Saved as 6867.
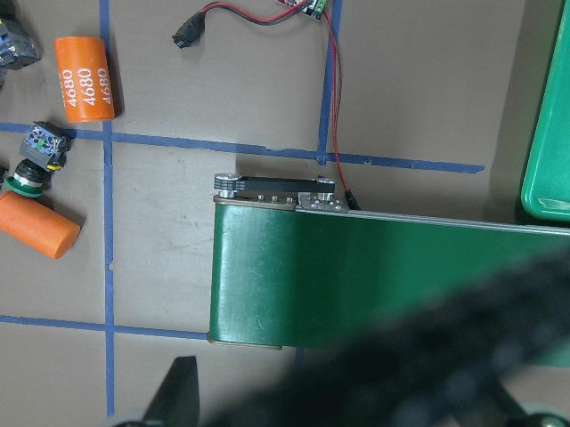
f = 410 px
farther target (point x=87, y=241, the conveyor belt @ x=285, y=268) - Point x=87, y=241
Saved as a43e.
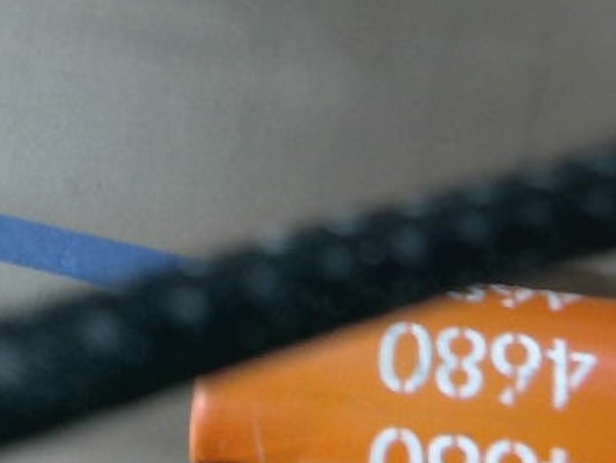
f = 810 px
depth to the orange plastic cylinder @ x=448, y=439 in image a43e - 13.5cm
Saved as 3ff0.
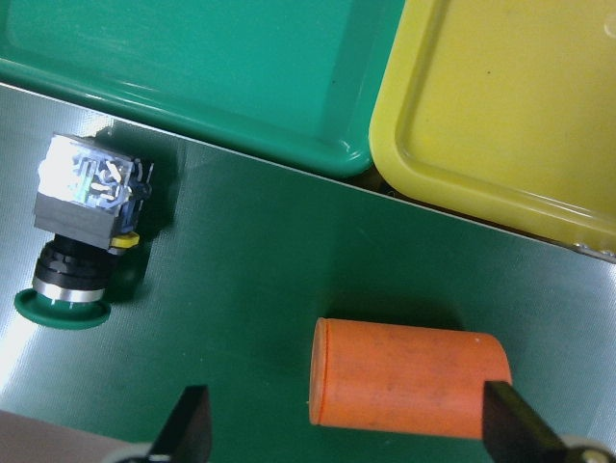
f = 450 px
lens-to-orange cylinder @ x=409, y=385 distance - 17.9cm
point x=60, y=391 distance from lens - 21.5cm
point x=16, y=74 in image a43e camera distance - 18.6cm
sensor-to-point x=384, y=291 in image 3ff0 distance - 21.5cm
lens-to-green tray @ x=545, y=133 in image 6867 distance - 43.5cm
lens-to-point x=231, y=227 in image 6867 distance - 41.5cm
